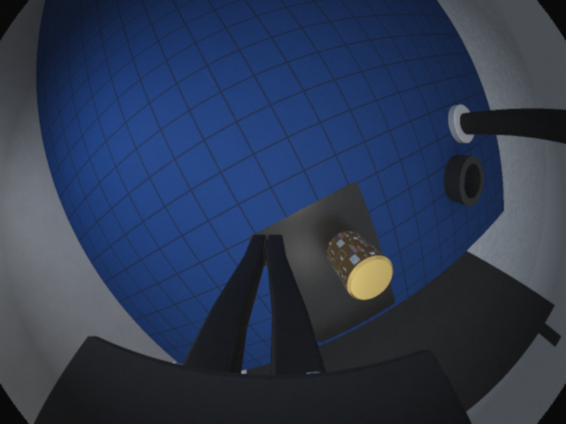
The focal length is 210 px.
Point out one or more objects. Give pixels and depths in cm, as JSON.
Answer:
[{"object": "can", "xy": [359, 265], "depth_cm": 25.0}]

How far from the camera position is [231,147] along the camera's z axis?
0.992 ft

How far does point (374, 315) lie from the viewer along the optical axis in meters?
0.417

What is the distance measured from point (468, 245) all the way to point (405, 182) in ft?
1.074

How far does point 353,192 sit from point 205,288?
0.325m

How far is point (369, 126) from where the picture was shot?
312 millimetres

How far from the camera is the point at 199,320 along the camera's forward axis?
37.8 centimetres

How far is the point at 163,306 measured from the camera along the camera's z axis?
0.364 metres

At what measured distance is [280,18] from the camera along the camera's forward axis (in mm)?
249

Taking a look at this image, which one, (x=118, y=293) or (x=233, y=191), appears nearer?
(x=233, y=191)

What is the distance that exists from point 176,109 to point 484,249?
104.17 inches

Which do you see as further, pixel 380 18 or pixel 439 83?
pixel 439 83

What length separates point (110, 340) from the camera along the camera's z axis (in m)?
0.270

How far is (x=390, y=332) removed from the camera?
59.7 centimetres

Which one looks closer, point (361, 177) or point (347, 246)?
point (347, 246)

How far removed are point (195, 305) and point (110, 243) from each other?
22.6cm

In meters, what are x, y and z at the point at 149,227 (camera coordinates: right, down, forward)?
(-0.242, 0.028, 0.320)

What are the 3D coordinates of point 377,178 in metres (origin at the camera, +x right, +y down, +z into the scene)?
(0.167, -0.059, 0.335)
